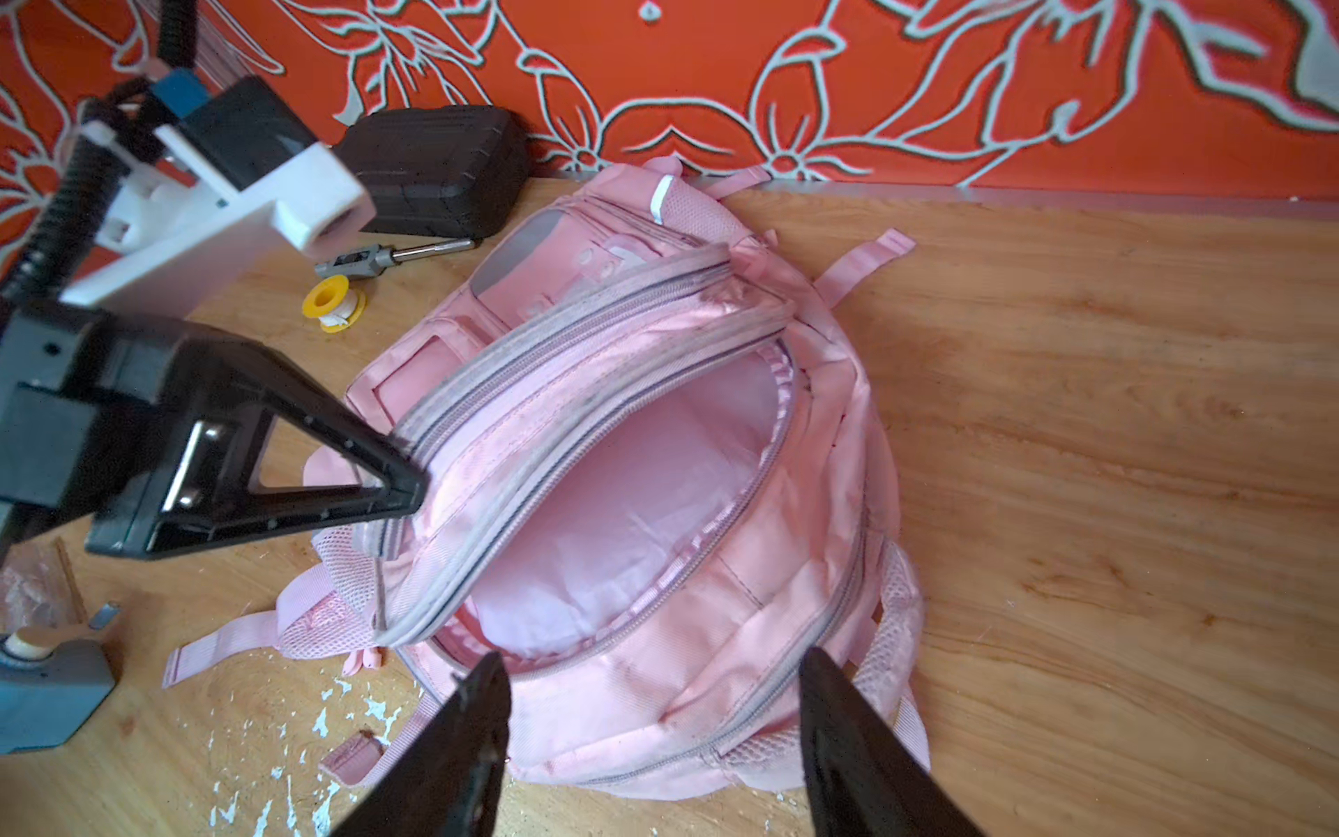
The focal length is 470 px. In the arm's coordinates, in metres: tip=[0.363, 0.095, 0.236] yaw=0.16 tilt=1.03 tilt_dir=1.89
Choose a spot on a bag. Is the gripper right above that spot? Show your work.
Bag: at (625, 402)
Going straight down, the gripper lands at: (720, 688)
Offset right in the image ≈ -0.019 m
Offset up in the image ≈ 0.084 m
Image right, in the arm's axes = (cos(yaw), sin(yaw)) = (cos(0.16), sin(0.16)) = (0.987, 0.159)
Image up, in the arm's axes = (-sin(yaw), cos(yaw)) = (-0.159, 0.987)
Move = offset right × image right + offset up × image up = -0.019 × (0.987, 0.159) + 0.084 × (-0.159, 0.987) = (-0.032, 0.080) m
Target = tip + move = (0.363, 0.095) + (-0.032, 0.080) = (0.331, 0.175) m
Length of the move = √((-0.032)² + 0.080²) = 0.086 m
Lined up (within 0.02 m)? 0.086 ≥ 0.02, so no
